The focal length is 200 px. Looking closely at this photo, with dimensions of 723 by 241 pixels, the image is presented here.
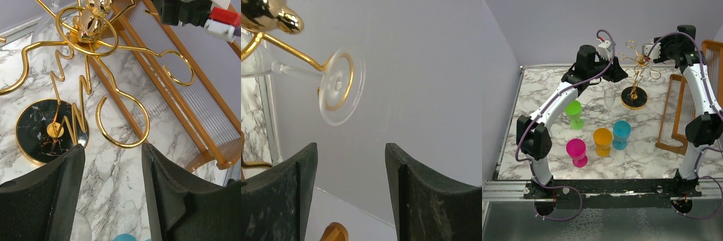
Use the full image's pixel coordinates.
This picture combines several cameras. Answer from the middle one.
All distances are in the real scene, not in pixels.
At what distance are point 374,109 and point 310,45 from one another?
0.590 ft

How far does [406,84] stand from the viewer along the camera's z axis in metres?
0.337

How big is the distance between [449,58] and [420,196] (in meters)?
0.276

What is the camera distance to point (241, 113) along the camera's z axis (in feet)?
1.401

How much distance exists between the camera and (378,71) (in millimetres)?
350

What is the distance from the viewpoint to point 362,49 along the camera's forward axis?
348 mm

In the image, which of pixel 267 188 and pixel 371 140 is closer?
pixel 267 188

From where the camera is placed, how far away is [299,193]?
98 mm

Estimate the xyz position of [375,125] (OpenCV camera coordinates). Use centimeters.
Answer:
(2.8, 1.1, 39.9)

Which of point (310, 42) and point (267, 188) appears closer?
point (267, 188)

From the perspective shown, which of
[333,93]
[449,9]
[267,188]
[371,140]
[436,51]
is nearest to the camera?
[267,188]

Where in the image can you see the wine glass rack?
(254, 12)

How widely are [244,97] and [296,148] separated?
192 millimetres

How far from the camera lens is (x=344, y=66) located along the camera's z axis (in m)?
0.167

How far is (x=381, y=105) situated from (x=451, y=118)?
0.402ft

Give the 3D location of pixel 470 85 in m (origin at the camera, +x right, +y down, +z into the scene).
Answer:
(0.163, -0.053, 0.294)

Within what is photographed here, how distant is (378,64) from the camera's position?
1.132 feet

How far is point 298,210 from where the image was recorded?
0.318ft
